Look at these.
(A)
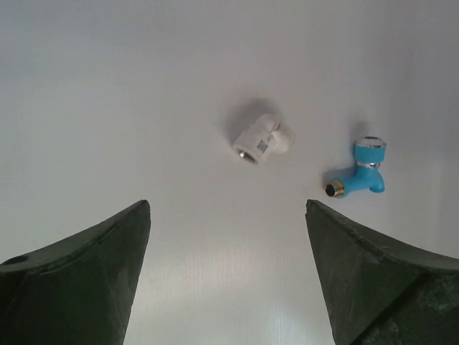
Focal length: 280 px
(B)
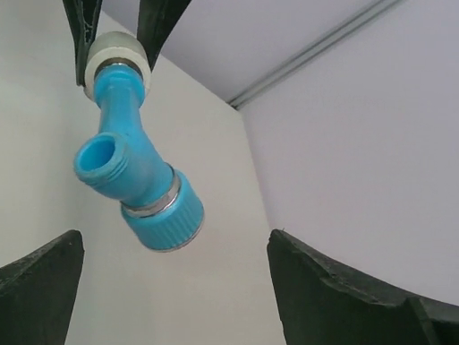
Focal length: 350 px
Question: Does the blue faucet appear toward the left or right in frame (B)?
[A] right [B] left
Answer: [B] left

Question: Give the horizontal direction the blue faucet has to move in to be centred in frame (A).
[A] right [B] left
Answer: [B] left

